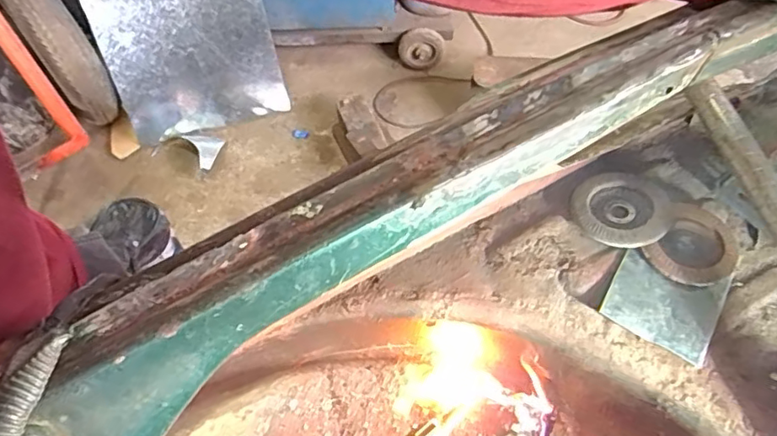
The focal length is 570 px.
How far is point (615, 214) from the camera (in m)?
0.52
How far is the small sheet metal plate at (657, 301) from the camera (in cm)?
48.7
